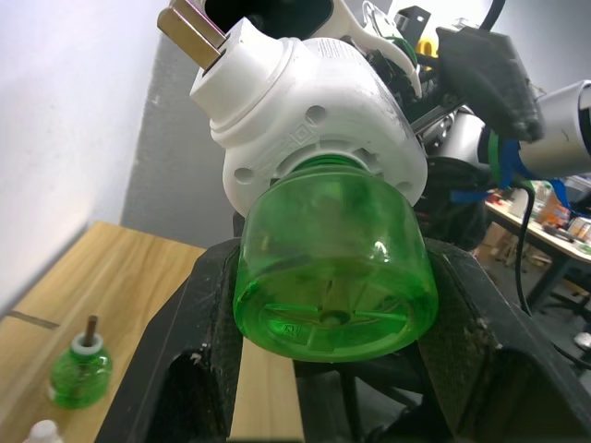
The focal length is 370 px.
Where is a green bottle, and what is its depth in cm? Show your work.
Location: (77, 369)
Edge pixels: (65, 352), (108, 384)
Span in pixels = √((108 - 65)² + (384 - 352)²) = 54 px
Actual span ≈ 4.4 cm
Depth = focal length × actual span / span in pixels = 370 × 4.4 / 54 = 30.1 cm
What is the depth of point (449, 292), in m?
0.071
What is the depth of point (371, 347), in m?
0.080
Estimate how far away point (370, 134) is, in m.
0.098
